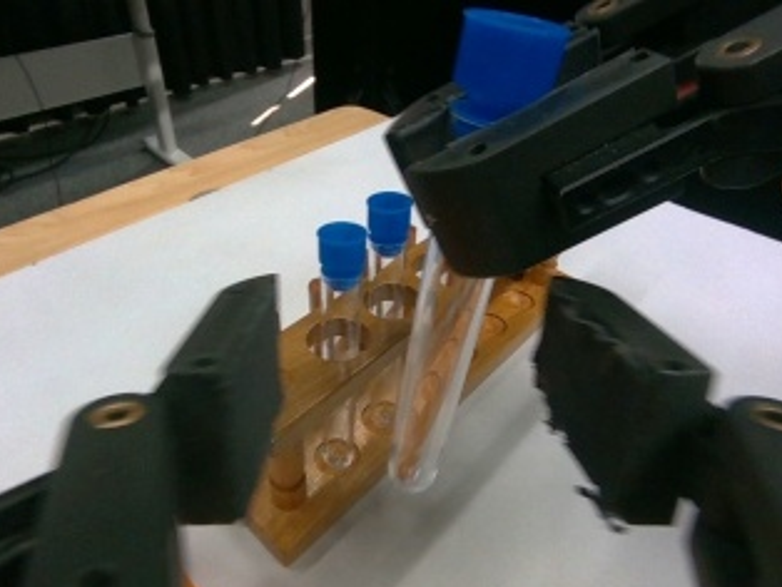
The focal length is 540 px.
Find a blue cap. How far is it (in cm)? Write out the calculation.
Position in the image: (389, 205)
Endpoints: (389, 192), (389, 254)
Span in pixels = 254 − 192 = 62 px
Actual span ≈ 2.2 cm
Distance from the camera = focal length × actual span ÷ span in pixels = 540 × 2.2 ÷ 62 = 19.2 cm
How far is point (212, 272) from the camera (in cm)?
36.1
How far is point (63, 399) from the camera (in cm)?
27.8
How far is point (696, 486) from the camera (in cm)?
7.1
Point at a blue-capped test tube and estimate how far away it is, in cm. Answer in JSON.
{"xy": [339, 235], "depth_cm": 17.7}
